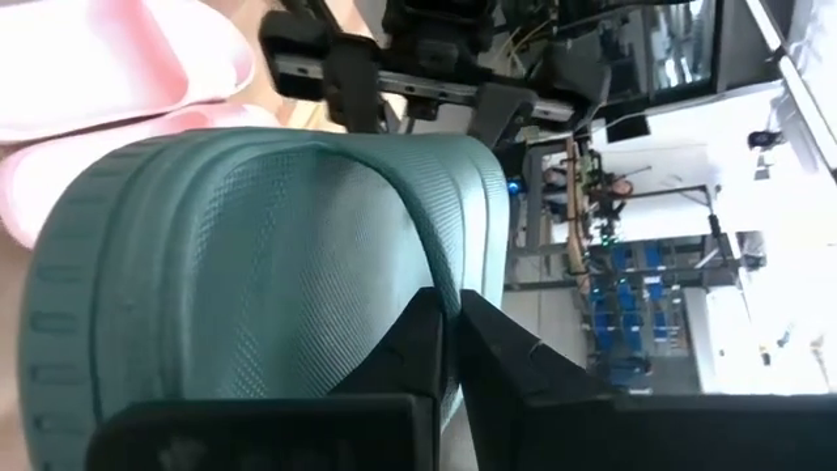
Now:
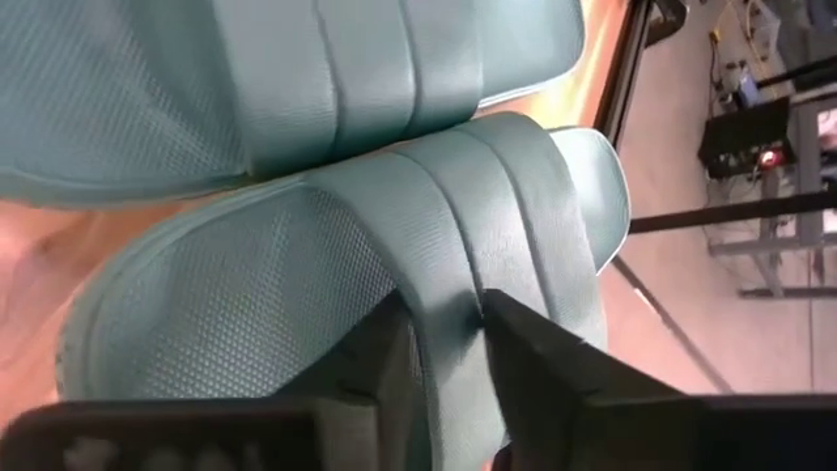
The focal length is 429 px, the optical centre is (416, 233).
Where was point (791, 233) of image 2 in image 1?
[523, 244]
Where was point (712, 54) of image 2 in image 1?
hidden
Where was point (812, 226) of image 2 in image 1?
[535, 239]
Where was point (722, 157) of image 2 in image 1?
hidden
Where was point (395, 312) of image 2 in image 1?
on the gripper
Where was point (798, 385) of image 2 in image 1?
hidden
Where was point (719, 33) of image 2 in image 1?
hidden
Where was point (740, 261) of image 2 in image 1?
hidden
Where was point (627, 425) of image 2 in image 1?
on the gripper
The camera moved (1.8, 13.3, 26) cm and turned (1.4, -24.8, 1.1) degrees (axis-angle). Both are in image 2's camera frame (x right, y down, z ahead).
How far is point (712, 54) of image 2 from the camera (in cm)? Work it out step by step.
Match in image 1: hidden, so can't triangulate
Estimated depth ≈ 327.7 cm
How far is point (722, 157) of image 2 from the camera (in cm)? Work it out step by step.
Match in image 1: hidden, so can't triangulate
Estimated depth ≈ 274.2 cm
